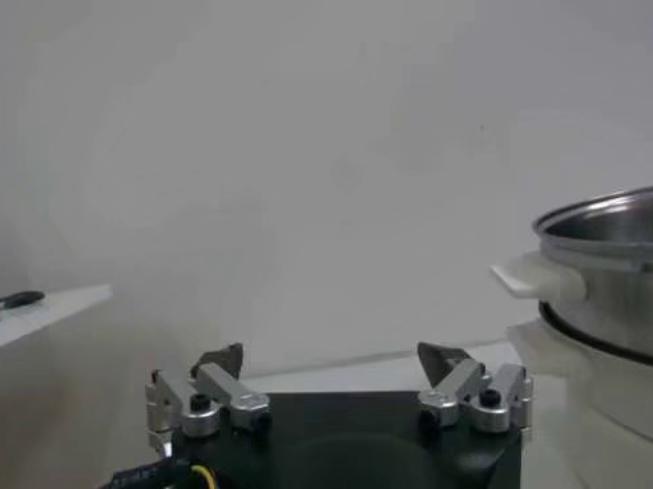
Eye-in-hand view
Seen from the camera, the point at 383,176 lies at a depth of 0.672 metres.
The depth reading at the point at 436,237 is 0.677 metres.
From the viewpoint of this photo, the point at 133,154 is 0.708 metres away.
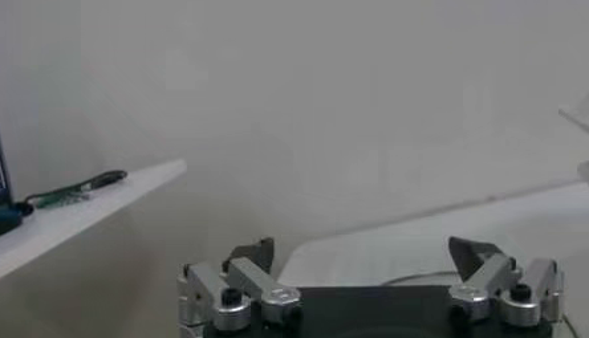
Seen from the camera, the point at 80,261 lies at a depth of 0.956 metres.
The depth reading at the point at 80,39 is 0.808 metres.
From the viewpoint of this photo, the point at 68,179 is 0.899 metres away.
